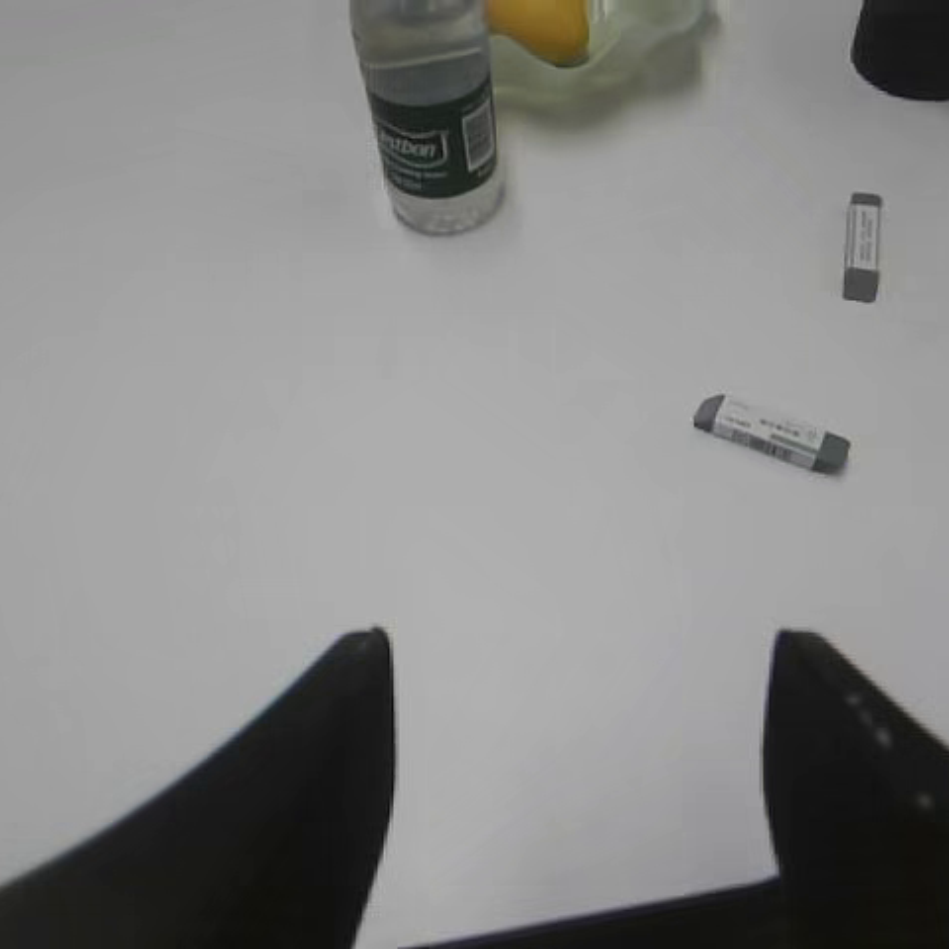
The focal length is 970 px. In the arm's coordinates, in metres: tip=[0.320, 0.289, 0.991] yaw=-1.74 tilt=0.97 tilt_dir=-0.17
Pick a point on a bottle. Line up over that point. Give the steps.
Bottle: at (428, 119)
Where the gripper would land: below the image
Offset right in the image ≈ -0.062 m
Offset up in the image ≈ 0.326 m
Image right, in the arm's axes = (cos(yaw), sin(yaw)) = (cos(-1.74), sin(-1.74)) = (-0.168, -0.986)
Image up, in the arm's axes = (-sin(yaw), cos(yaw)) = (0.986, -0.168)
Move = offset right × image right + offset up × image up = -0.062 × (-0.168, -0.986) + 0.326 × (0.986, -0.168) = (0.332, 0.006) m
Target = tip + move = (0.320, 0.289) + (0.332, 0.006) = (0.652, 0.295) m
Length of the move = √(0.332² + 0.006²) = 0.332 m
Already lined up (within 0.02 m)? 0.332 ≥ 0.02, so no
